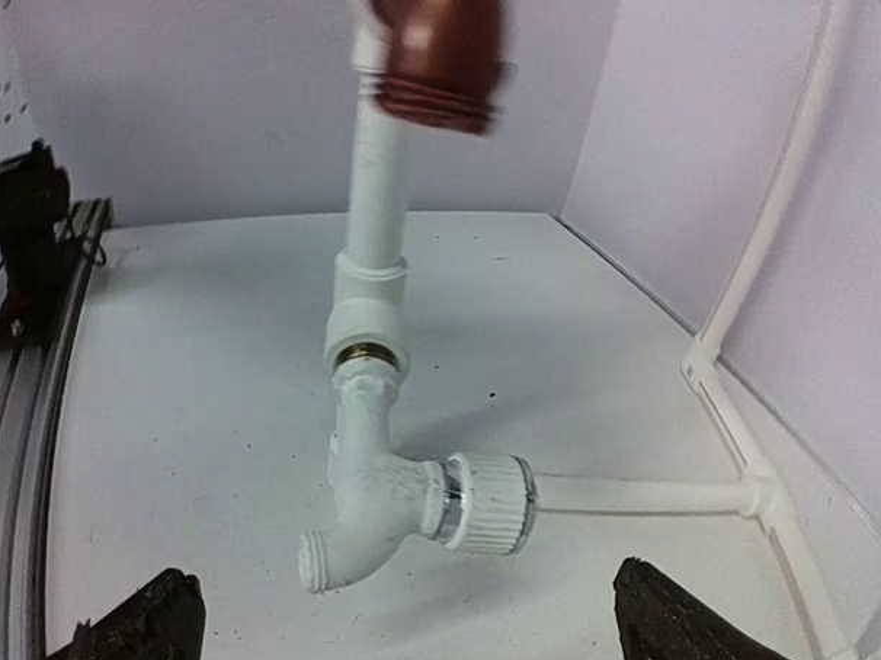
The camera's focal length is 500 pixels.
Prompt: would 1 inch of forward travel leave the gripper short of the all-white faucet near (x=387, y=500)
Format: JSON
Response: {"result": true}

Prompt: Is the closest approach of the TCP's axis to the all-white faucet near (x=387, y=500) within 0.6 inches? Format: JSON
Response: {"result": false}

